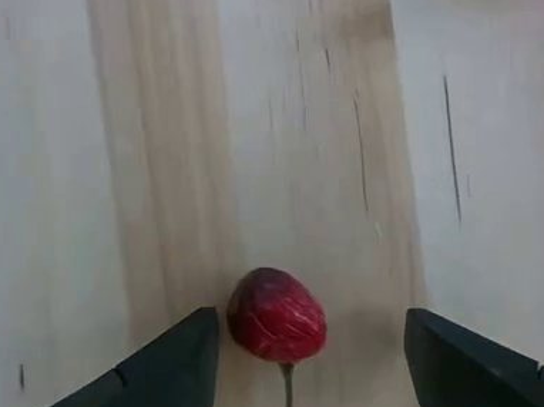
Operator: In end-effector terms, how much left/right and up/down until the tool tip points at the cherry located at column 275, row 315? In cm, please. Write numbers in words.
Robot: One centimetre to the left, one centimetre up
